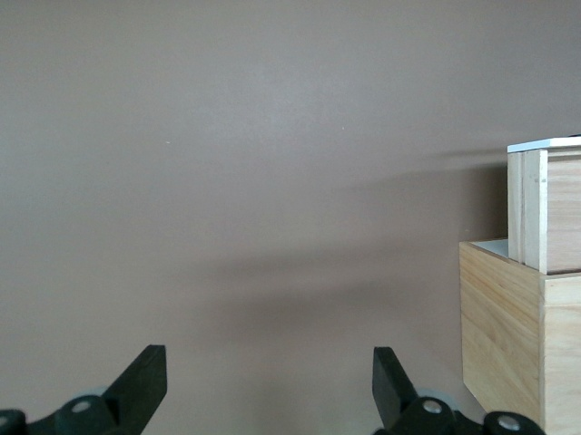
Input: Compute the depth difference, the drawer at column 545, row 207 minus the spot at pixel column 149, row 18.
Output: -135 millimeters.
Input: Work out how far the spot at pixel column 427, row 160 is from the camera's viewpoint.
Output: 558 millimeters.
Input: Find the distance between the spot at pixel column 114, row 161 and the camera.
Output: 558 millimeters.
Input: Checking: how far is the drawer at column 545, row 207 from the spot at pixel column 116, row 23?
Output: 631 millimeters.
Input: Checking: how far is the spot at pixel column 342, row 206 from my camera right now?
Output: 570 millimeters.
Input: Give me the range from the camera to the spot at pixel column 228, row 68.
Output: 535 millimeters.
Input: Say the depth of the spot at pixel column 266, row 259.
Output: 585 millimeters.
